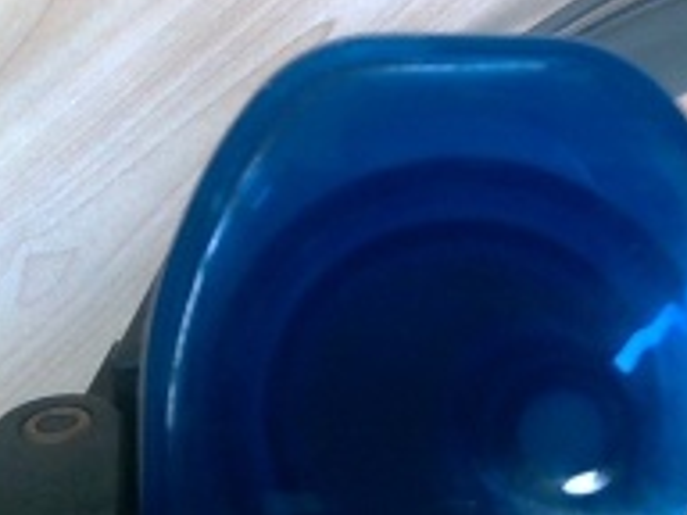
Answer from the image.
[request] With the spot at x=431, y=177 as zero, what's the depth of the spot at x=16, y=255?
[reply] It's 13.8 cm deeper.
[request] Tell me the distance between the camera and the spot at x=538, y=16.
[reply] Approximately 20.8 cm.
[request] Find the distance between the spot at x=69, y=73 and the camera.
[reply] Estimated at 21.0 cm.
[request] How much is the distance from the spot at x=69, y=73 to the spot at x=538, y=16?
[reply] Looks like 12.7 cm.
[request] So how far away from us is the spot at x=12, y=105 in this picture?
[reply] 21.0 cm or so.
[request] What's the range from the camera to the spot at x=152, y=30?
[reply] Depth: 21.0 cm.
